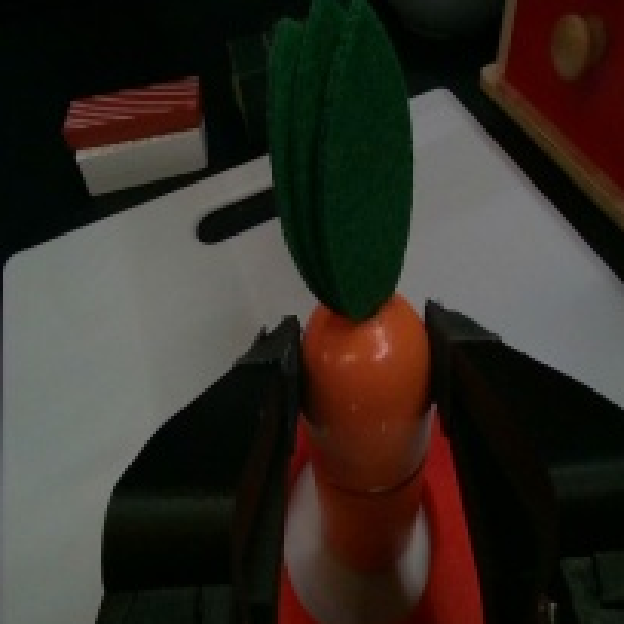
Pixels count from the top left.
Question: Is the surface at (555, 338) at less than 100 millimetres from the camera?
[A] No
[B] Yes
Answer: A

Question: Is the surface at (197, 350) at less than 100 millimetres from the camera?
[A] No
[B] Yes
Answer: A

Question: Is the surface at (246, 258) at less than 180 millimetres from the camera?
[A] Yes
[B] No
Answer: B

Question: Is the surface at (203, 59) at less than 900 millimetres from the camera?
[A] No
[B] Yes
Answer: B

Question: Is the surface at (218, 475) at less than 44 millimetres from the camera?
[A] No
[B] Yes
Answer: A

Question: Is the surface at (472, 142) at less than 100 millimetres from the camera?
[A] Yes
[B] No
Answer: B

